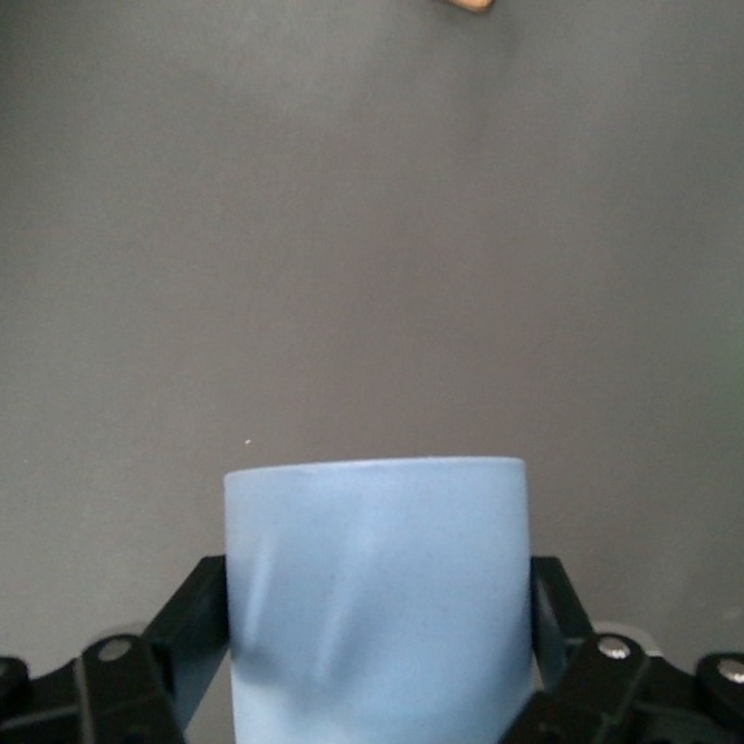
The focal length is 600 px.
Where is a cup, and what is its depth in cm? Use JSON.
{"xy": [378, 572], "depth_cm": 11.2}
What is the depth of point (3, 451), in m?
0.55
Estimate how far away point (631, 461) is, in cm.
58.0
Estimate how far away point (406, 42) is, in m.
0.50
